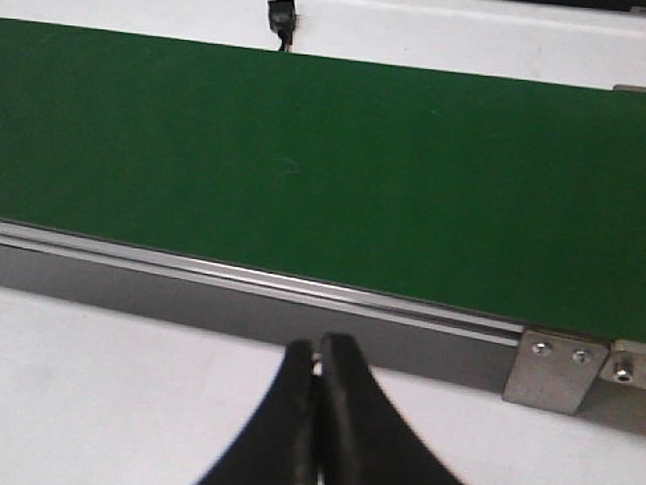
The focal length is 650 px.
Q: Distance of the belt at (x=294, y=160) from the lens? I need it in millimeters. Return JSON.
A: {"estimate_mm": 330}
Q: For my depth test, please say which of the spot at pixel (x=492, y=455) and the small black sensor at (x=281, y=16) is the farther object. Return JSON.
A: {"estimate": "small black sensor at (x=281, y=16)"}
Q: how far between the small black sensor at (x=281, y=16) and the belt at (x=294, y=160)
I need it in millimeters. Return JSON.
A: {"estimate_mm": 211}
Q: Along the viewing direction, how far away is the spot at pixel (x=132, y=214)? I need it in millimeters. Return JSON.
A: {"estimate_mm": 317}
Q: In three-dimensional space, how far apart are the spot at pixel (x=154, y=69) and the spot at pixel (x=492, y=455)? I need it in millimeters. Return JSON.
A: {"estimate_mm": 274}
Q: Is the spot at pixel (x=255, y=424) in excess of 60 millimeters from the lens? Return JSON.
A: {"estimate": true}
